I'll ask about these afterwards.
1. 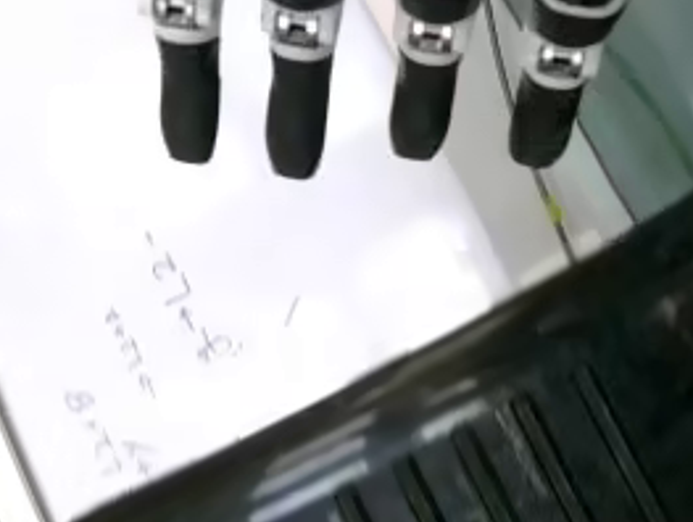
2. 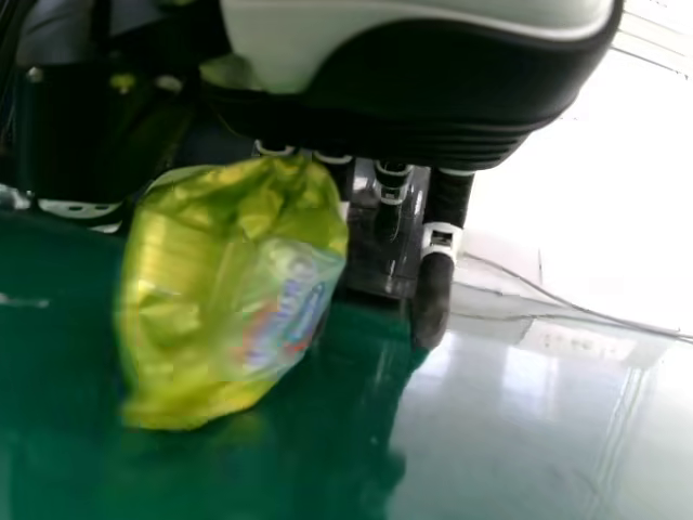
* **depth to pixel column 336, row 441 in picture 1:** 28.2 cm
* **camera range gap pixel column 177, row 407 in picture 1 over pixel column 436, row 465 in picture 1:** 53.7 cm
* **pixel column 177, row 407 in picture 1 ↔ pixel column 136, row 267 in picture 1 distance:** 12.2 cm
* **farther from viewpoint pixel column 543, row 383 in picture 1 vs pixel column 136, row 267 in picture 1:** Pixel column 136, row 267 in picture 1
